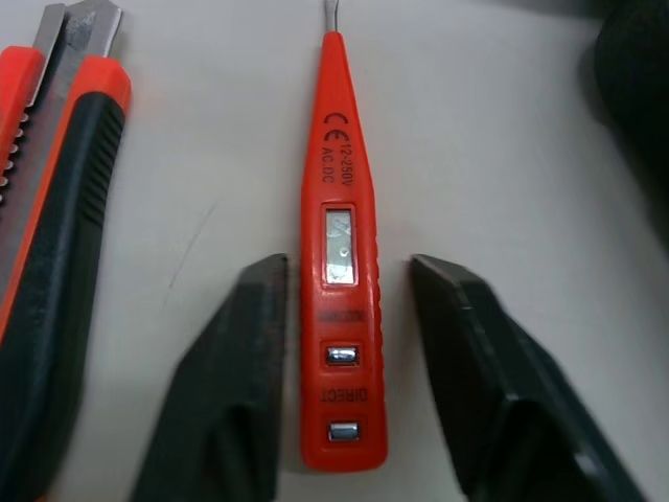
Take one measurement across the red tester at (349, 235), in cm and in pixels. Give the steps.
Real size ≈ 1.8 cm
Opposite edges: (300, 239), (376, 234)
Size in the image = √((376 - 300)² + (239 - 234)²) = 76 px
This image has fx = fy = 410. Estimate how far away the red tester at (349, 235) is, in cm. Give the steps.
Depth = focal length × real size / size in the image = 410 × 1.8 / 76 = 9.7 cm
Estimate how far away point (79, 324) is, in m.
0.09
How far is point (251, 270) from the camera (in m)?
0.08
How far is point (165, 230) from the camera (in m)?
0.10
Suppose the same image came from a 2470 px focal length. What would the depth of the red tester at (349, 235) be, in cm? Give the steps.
Depth = focal length × real size / size in the image = 2470 × 1.8 / 76 = 58.5 cm
